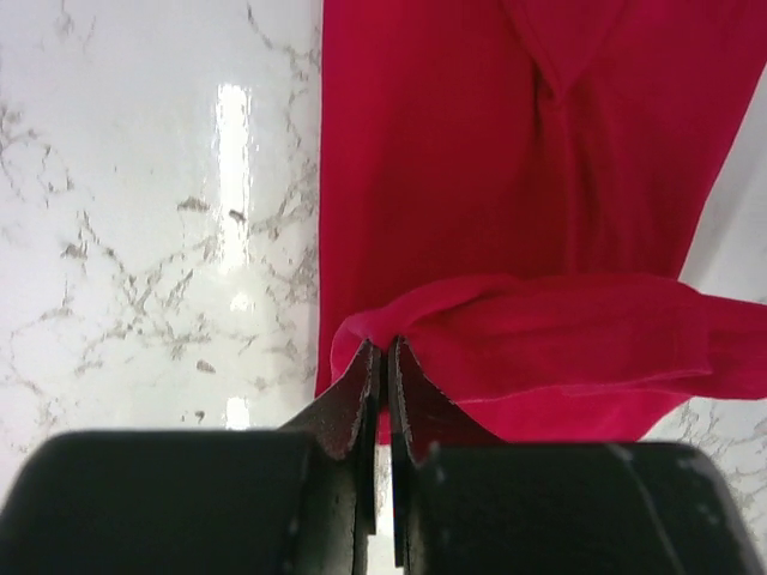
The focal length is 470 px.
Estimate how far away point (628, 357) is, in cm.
15.6
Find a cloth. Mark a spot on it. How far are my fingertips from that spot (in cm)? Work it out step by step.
Where the fingertips would meet: pixel (385, 348), depth: about 14.9 cm
Cloth: pixel (525, 150), depth: about 21.3 cm
Ahead = object depth - fingertip depth = 21.3 - 14.9 = 6.4 cm
Right of the fingertips: about 6.3 cm
Down from the fingertips: about -8.2 cm
Distance = sqrt(ahead^2 + right^2 + down^2) = sqrt(6.4^2 + 6.3^2 + (-8.2)^2) = 12.2 cm
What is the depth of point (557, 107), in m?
0.203
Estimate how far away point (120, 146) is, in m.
0.202
